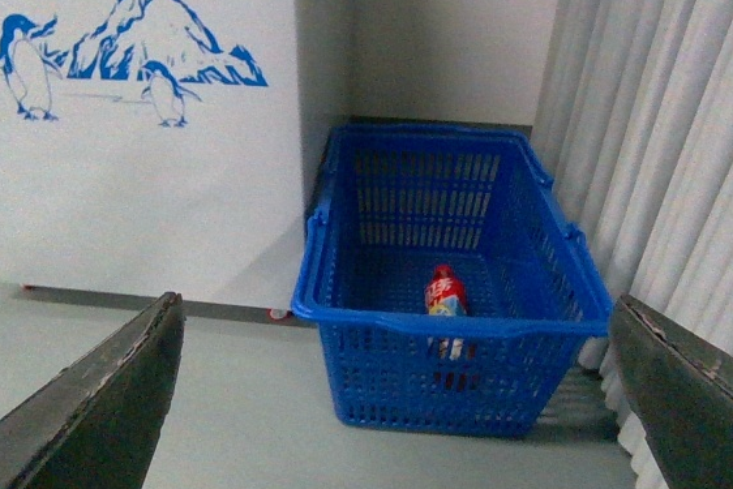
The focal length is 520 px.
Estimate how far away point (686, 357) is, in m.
0.080
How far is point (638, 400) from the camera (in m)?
0.092
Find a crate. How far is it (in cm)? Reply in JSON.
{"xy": [376, 378], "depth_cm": 64.0}
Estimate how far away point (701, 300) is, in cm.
50.8
